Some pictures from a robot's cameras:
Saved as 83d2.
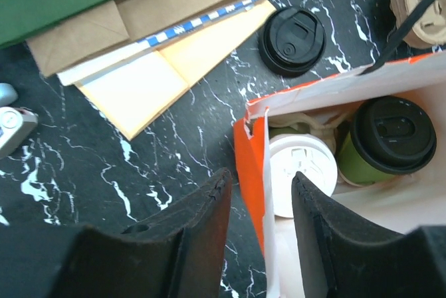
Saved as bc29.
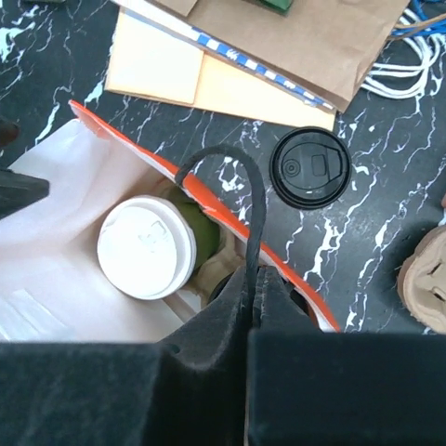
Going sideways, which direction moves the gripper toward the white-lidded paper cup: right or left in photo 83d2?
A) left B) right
B
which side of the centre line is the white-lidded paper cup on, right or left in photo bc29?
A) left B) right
A
